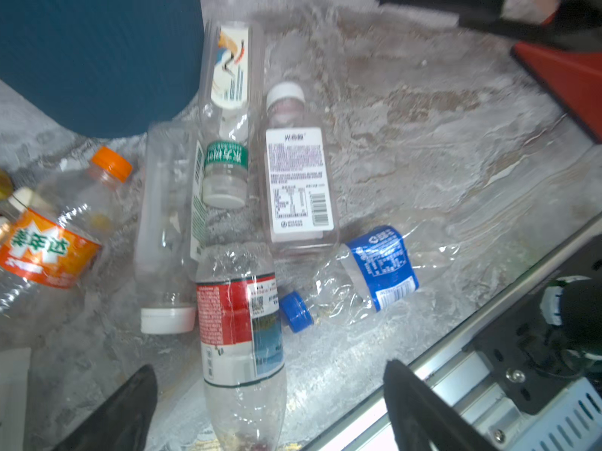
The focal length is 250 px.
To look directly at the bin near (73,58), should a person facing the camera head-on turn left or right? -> right
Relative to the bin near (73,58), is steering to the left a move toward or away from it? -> toward
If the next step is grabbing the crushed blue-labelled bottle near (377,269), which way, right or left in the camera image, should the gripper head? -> right
